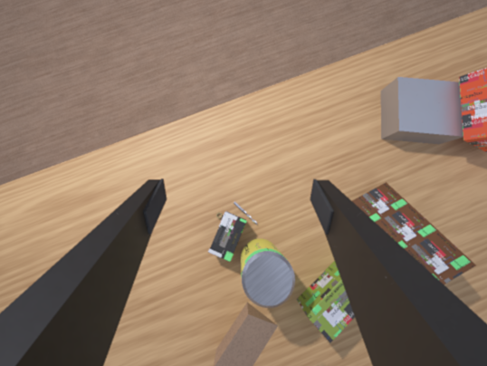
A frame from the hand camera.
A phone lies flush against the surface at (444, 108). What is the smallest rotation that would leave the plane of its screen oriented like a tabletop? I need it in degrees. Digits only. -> 0
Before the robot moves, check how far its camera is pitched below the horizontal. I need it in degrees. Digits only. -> 85
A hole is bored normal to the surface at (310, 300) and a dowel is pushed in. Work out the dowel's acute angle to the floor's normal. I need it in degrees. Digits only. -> 90
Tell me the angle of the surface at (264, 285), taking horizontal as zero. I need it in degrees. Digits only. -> 0
